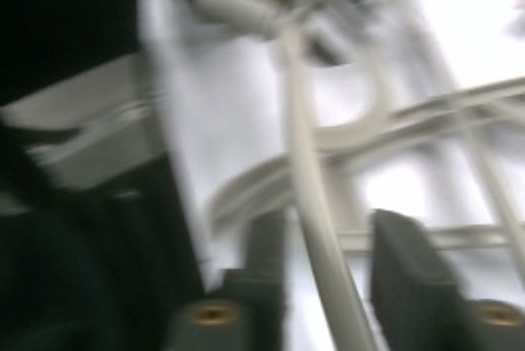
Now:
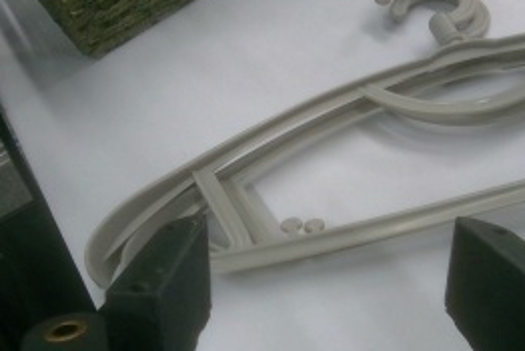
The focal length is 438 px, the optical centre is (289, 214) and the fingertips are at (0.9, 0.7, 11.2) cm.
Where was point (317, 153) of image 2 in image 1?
[425, 153]
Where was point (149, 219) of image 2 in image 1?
[258, 192]
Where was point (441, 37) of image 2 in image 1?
out of view
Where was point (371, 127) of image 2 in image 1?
[488, 134]
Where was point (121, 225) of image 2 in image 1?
[235, 193]
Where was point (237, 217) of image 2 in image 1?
[335, 202]
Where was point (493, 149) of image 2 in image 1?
out of view
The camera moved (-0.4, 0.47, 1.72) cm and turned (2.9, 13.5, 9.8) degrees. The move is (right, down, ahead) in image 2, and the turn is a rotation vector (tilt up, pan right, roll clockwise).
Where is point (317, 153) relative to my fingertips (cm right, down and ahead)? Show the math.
Match in image 1: (425, 153)
Lens distortion: small
With the camera's turn undone = (425, 153) rotated by (-2.9, -13.5, -9.8) degrees = (308, 165)
Parallax in y = 165 - 153 = 12 px
Pixels from centre = 165 - 214 = -49 px
Depth = (focal length * move down - pixels from centre * move ahead) / parallax = (438 * 0.47 - (-49) * 1.72) / 12 = (205.86 - (-84.28)) / 12 = 290.14 / 12 = 24.2 cm
Right of the camera = (x - centre x) * depth / focal length = (317 - 289) * 24.2 / 438 = 1.5 cm
Down from the camera = (y - centre y) * depth / focal length = (153 - 214) * 24.2 / 438 = -3.4 cm
From the fingertips = (right, down, depth) - fingertips = (1.5, -3.4, 24.2) - (0.9, 0.7, 11.2) = (0.6, -4.1, 13.0) cm
Between the fingers? no
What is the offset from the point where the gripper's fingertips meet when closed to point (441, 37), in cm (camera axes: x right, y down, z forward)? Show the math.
Match in image 1: out of view, so can't triangulate
Depth: about 25.7 cm
Right of the camera = (x - centre x) * depth / focal length = (441 - 289) * 25.7 / 438 = 8.9 cm
Down from the camera = (y - centre y) * depth / focal length = (37 - 214) * 25.7 / 438 = -10.4 cm
From the fingertips = (right, down, depth) - fingertips = (8.9, -10.4, 25.7) - (0.9, 0.7, 11.2) = (8.0, -11.1, 14.5) cm
Between the fingers? no
